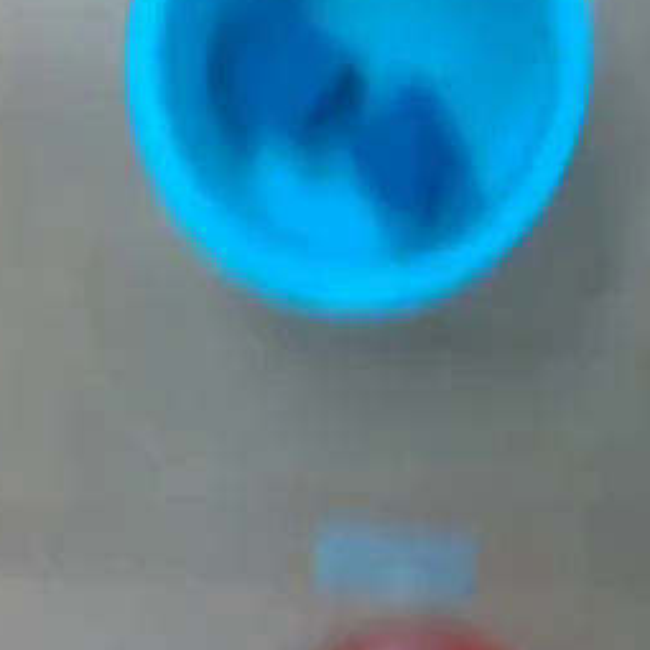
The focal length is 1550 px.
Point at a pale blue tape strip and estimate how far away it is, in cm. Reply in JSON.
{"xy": [391, 567], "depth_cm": 42.9}
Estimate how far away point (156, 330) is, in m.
0.422
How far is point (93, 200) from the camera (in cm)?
41.6
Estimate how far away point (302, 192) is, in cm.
40.4
